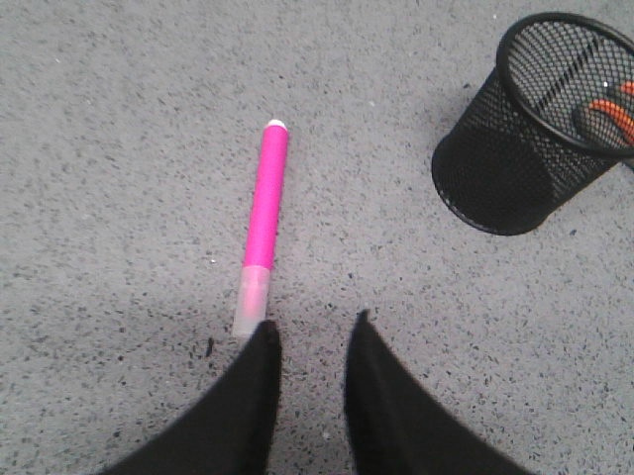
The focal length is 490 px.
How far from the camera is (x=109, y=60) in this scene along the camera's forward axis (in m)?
0.311

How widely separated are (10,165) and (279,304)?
0.545 feet

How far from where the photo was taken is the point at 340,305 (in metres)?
0.267

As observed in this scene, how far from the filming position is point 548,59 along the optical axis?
0.895ft

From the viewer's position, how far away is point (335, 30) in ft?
1.172

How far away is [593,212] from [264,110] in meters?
0.226

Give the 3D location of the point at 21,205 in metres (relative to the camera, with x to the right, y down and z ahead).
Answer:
(-0.157, -0.007, 0.261)

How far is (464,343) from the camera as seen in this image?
10.60 inches

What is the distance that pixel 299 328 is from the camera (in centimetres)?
25.8

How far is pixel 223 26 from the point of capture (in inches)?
13.42

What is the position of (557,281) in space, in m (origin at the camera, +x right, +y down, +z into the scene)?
(0.144, 0.038, 0.297)

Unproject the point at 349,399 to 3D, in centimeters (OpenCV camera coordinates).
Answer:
(0.7, 3.8, 10.2)

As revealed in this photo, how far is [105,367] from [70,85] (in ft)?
0.562

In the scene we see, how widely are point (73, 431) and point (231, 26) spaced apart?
26.4cm

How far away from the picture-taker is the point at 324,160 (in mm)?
306

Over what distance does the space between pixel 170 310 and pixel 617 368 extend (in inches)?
9.81

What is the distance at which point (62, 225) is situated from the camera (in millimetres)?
260

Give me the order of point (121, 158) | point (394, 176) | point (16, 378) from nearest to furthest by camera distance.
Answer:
point (16, 378)
point (121, 158)
point (394, 176)

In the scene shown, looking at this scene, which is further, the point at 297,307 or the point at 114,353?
the point at 297,307

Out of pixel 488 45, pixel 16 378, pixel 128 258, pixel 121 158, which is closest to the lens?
pixel 16 378

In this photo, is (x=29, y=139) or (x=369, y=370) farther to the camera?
(x=29, y=139)

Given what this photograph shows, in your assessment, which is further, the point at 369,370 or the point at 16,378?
the point at 16,378

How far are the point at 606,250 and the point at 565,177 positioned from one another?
101mm
